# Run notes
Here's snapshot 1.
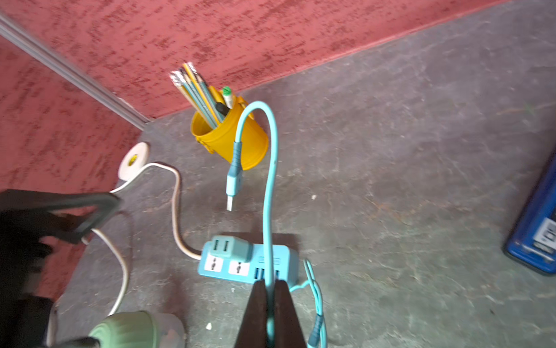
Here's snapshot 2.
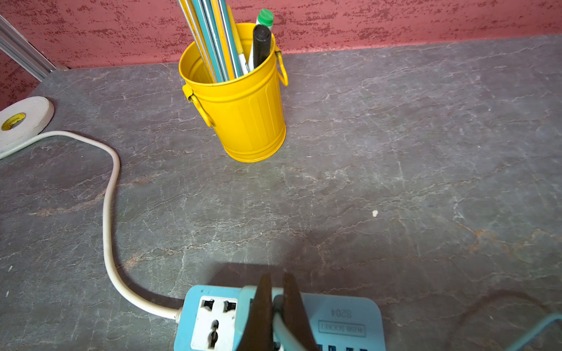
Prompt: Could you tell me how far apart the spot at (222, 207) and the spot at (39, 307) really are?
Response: approximately 0.211 metres

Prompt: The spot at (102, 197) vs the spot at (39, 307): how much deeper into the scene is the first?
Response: approximately 0.058 metres

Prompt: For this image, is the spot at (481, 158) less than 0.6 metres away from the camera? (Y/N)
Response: Y

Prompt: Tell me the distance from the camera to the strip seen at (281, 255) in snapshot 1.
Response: approximately 0.305 metres

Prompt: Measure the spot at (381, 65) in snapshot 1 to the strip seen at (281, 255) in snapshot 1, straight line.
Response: approximately 0.344 metres

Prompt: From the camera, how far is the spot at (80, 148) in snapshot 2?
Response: approximately 0.322 metres

